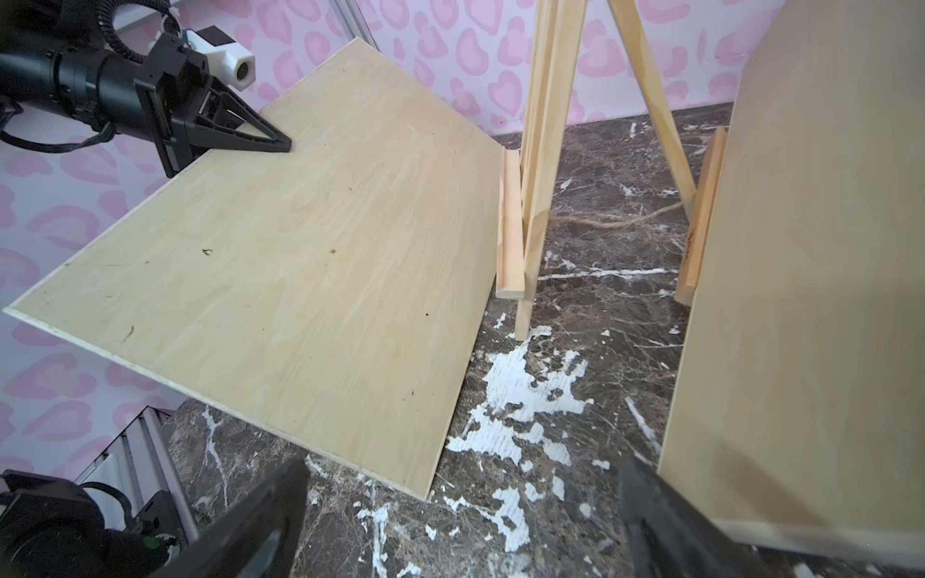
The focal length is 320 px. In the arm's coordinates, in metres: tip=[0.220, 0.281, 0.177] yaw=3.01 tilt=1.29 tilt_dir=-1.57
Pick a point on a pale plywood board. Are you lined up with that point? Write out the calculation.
Pale plywood board: pixel (300, 241)
Where the gripper would land, going straight down: (572, 567)
Error right in the picture ≈ -0.160 m
Error up in the picture ≈ 0.201 m
Picture right, in the arm's axes = (cos(yaw), sin(yaw)) = (cos(3.01), sin(3.01)) = (-0.991, 0.131)
Picture up, in the arm's axes = (-sin(yaw), cos(yaw)) = (-0.131, -0.991)
Move = error right × picture right + error up × picture up = -0.160 × (-0.991, 0.131) + 0.201 × (-0.131, -0.991) = (0.132, -0.220) m
Target = tip + move = (0.220, 0.281) + (0.132, -0.220) = (0.352, 0.061) m
Length of the move = √(0.132² + (-0.220)²) = 0.257 m
Lined up (within 0.02 m)? 0.257 ≥ 0.02, so no
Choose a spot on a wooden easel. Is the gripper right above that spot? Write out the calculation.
Wooden easel: pixel (545, 124)
Where the gripper would land, going straight down: (572, 567)
Error right in the picture ≈ 0.060 m, ignoring height (the point only appears left of the landing spot because of the viewpoint)
Error up in the picture ≈ 0.180 m
Picture right, in the arm's axes = (cos(yaw), sin(yaw)) = (cos(3.01), sin(3.01)) = (-0.991, 0.131)
Picture up, in the arm's axes = (-sin(yaw), cos(yaw)) = (-0.131, -0.991)
Move = error right × picture right + error up × picture up = 0.060 × (-0.991, 0.131) + 0.180 × (-0.131, -0.991) = (-0.083, -0.171) m
Target = tip + move = (0.220, 0.281) + (-0.083, -0.171) = (0.137, 0.110) m
Length of the move = √((-0.083)² + (-0.171)²) = 0.190 m
Lined up (within 0.02 m)? 0.190 ≥ 0.02, so no
